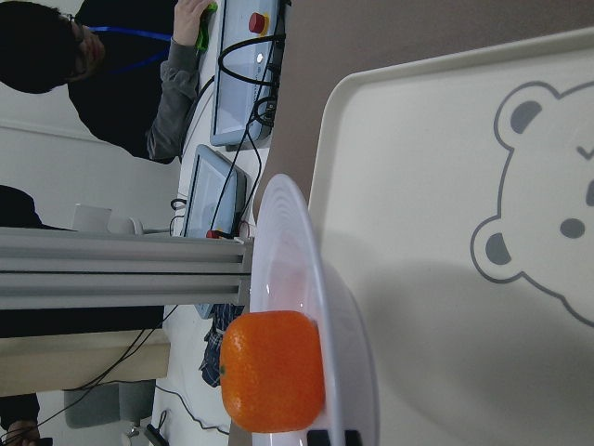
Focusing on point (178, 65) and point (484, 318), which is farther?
point (178, 65)

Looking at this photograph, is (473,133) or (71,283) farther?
(71,283)

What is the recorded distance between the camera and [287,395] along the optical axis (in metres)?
0.17

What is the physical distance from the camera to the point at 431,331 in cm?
26.2

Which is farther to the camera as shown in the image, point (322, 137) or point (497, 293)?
point (322, 137)

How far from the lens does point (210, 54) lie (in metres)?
1.02

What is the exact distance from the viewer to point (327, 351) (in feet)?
0.46

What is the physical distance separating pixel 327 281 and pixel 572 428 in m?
0.13

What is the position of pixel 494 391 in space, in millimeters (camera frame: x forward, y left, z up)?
(224, -102, -89)

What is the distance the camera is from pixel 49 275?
1.167 ft

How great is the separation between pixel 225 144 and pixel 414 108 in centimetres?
57.6

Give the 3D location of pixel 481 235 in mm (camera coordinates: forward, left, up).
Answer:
(237, -101, -8)

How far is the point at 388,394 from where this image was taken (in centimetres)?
28.8

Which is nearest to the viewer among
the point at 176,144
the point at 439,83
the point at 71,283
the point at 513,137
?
the point at 513,137

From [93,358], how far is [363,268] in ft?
3.03

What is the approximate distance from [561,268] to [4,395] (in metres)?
1.11

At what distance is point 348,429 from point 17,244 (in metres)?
0.32

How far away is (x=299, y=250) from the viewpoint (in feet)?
0.76

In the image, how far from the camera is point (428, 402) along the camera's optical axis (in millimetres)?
259

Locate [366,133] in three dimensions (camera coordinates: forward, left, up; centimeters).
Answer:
(32.6, -5.2, 6.7)

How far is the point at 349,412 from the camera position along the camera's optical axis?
0.14 metres

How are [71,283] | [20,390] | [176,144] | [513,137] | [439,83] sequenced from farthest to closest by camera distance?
1. [176,144]
2. [20,390]
3. [71,283]
4. [439,83]
5. [513,137]

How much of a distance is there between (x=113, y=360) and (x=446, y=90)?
40.56 inches
